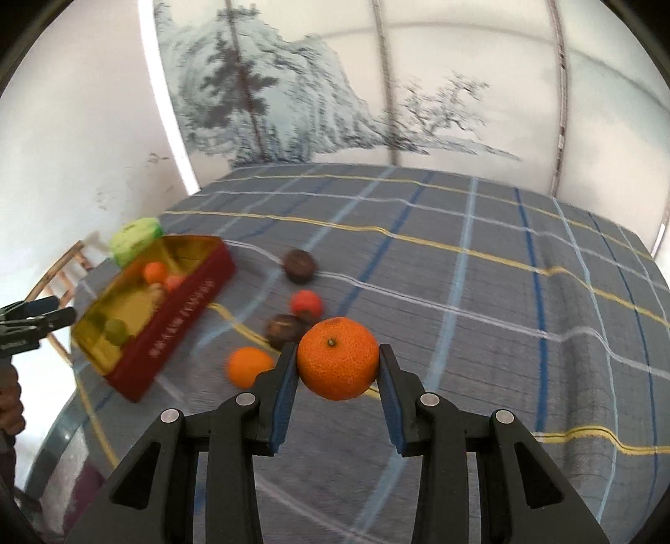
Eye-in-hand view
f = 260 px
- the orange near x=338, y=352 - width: 3.6 cm
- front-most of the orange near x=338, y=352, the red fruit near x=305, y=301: the orange
